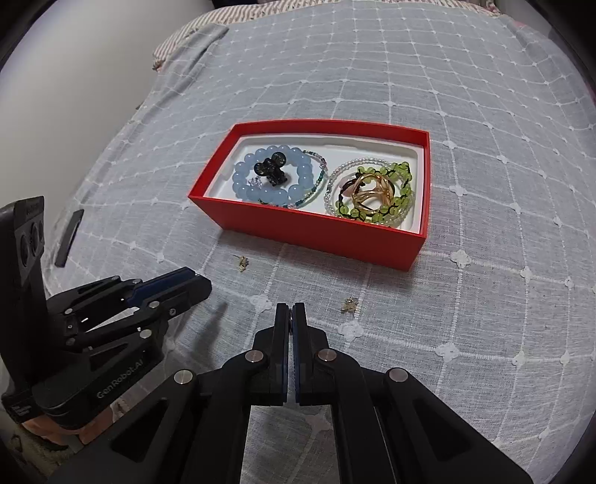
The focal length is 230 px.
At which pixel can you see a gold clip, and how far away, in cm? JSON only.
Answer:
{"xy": [372, 196], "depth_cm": 14.6}

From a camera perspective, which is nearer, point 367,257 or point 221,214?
point 367,257

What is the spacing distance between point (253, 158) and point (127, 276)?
0.216 meters

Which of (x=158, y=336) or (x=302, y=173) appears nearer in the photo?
(x=158, y=336)

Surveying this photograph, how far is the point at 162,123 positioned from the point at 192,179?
34.7 centimetres

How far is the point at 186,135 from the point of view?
347 millimetres

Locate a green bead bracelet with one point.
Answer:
[403, 197]

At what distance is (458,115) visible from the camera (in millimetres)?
207

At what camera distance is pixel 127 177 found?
14.53 inches

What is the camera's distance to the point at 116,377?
7.1cm

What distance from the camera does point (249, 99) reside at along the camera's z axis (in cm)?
34.0

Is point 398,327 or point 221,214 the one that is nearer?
point 398,327

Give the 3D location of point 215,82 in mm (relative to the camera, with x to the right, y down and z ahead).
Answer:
(-205, -454, 468)

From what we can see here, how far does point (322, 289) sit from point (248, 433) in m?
0.129

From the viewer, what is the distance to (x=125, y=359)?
0.261ft

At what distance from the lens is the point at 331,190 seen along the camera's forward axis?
161 mm

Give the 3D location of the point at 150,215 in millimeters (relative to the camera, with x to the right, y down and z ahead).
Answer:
(-197, -50, 272)

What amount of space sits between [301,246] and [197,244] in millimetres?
109

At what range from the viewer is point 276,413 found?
135 millimetres
